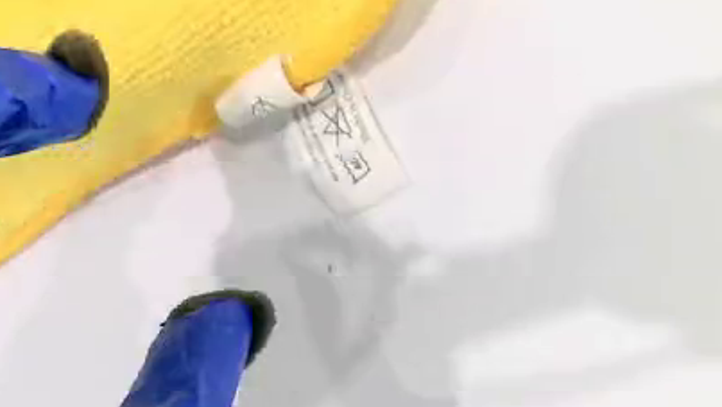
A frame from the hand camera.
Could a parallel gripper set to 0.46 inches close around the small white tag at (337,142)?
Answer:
no
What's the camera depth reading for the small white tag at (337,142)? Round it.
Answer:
9 inches
